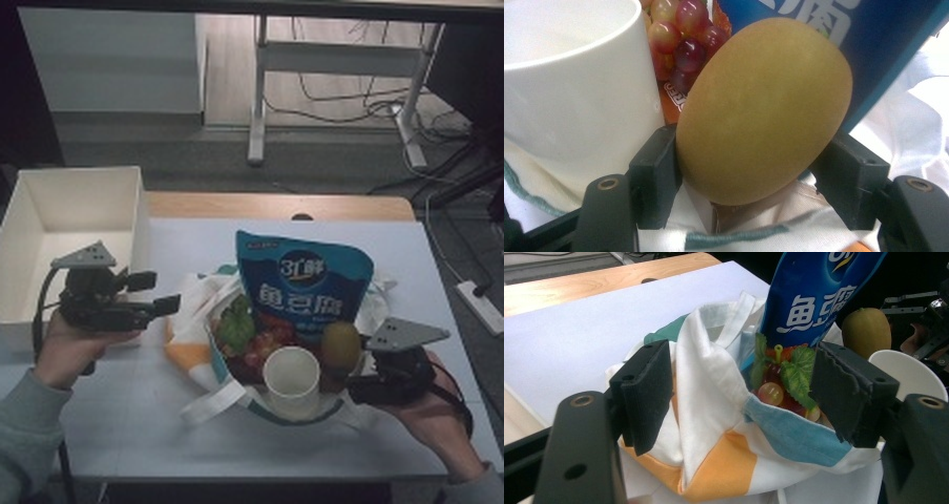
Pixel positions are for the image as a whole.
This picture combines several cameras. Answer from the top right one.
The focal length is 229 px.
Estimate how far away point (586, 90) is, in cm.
7.7
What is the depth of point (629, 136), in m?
0.103
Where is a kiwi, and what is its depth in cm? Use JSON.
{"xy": [764, 110], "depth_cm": 6.3}
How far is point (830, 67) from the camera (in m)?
0.062
